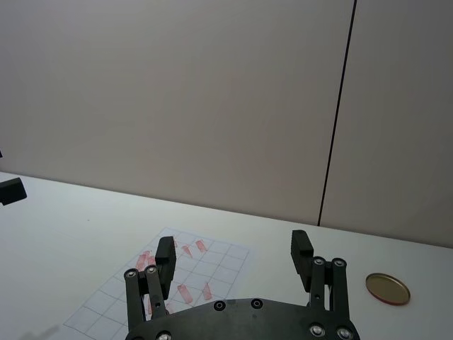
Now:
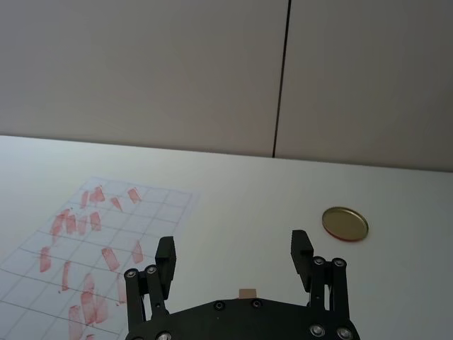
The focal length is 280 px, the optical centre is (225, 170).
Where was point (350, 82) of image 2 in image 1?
[386, 167]
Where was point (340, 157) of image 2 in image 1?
[380, 231]
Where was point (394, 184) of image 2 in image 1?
[433, 259]
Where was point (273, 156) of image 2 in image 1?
[318, 224]
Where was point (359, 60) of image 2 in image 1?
[393, 151]
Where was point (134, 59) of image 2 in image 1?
[213, 139]
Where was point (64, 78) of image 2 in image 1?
[155, 149]
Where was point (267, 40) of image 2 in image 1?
[319, 132]
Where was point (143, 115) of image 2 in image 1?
[211, 181]
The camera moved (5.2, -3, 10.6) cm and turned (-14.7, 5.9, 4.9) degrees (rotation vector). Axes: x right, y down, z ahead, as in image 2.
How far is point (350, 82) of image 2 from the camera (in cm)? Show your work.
In image 1: (386, 167)
Lens distortion: small
With the camera's turn undone = (386, 167) rotated by (14.7, -5.9, -4.9) degrees = (351, 83)
Parallax in x = 351 - 350 = 1 px, too small to triangulate
Depth by eye ≈ 44.0 cm
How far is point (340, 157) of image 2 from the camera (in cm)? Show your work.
In image 1: (380, 231)
Lens distortion: small
With the camera's turn undone = (380, 231) rotated by (14.7, -5.9, -4.9) degrees = (343, 146)
Parallax in y = 146 - 157 = -11 px
Pixels from centre = 146 - 170 = -24 px
Depth = (focal length × move down - pixels from centre × move ahead) / parallax = (280 × (-3) - (-24) × 10.6) / (-11) = (-840 - (-254.4)) / (-11) = -585.6 / (-11) = 53.2 cm
